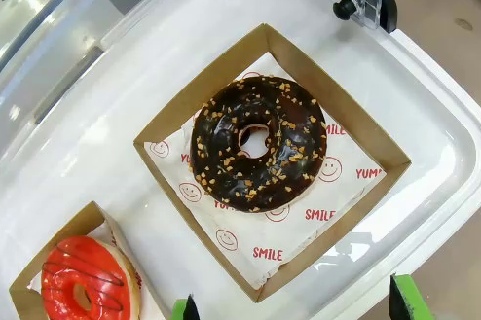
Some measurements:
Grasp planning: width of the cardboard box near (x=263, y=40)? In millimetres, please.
133
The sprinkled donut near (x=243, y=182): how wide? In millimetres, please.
88
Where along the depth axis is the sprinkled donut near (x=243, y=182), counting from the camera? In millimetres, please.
213
